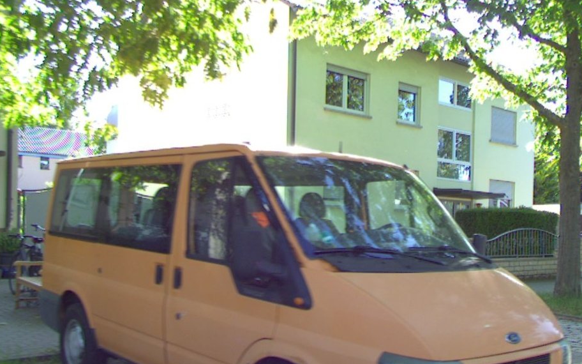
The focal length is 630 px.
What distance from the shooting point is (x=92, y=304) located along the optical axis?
5.28m

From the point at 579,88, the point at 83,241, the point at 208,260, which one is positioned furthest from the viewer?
the point at 579,88

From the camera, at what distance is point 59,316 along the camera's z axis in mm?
5906

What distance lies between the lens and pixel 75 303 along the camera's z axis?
562 cm

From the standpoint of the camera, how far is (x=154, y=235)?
15.2 ft

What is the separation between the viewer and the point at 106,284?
16.7ft

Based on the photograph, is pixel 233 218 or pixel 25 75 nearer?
pixel 233 218

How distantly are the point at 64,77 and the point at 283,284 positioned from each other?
3564 millimetres

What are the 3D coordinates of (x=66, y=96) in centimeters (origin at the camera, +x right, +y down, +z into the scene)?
(-226, -82, 632)

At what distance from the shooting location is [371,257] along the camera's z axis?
139 inches

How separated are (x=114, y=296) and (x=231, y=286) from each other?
1516 millimetres

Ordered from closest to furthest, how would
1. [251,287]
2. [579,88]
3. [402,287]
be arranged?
1. [402,287]
2. [251,287]
3. [579,88]

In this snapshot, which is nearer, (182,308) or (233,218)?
(233,218)

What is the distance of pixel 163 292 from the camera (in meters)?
4.41

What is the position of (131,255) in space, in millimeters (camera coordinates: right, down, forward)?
(-1237, 548, 4816)

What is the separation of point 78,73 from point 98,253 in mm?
1882

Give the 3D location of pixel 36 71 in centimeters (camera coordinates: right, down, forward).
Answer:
(-244, -101, 604)

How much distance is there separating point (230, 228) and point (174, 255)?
64 centimetres

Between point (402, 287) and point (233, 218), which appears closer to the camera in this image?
point (402, 287)

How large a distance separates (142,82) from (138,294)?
2837 mm

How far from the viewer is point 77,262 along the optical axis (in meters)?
5.59

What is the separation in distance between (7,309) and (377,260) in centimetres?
707

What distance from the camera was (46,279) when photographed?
6173mm
